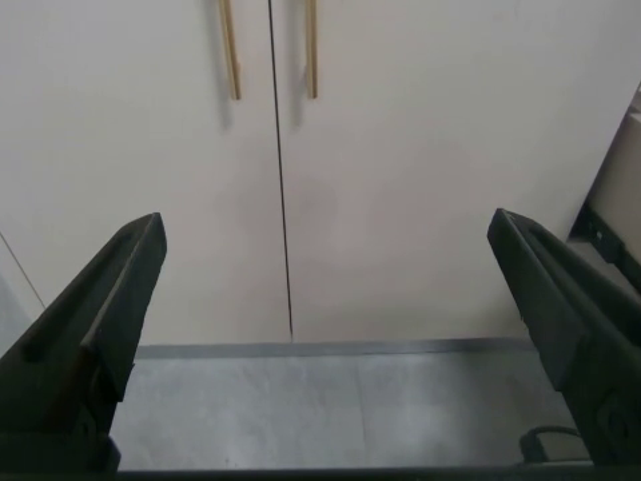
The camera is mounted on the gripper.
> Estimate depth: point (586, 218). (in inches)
25.1 in.
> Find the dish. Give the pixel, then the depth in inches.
The camera can't see the dish from here.
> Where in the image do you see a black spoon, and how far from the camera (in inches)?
I can't answer that: there isn't a black spoon in the photo.
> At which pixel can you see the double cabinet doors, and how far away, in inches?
(405, 174), 22.6 in
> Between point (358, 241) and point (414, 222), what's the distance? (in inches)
3.3 in.
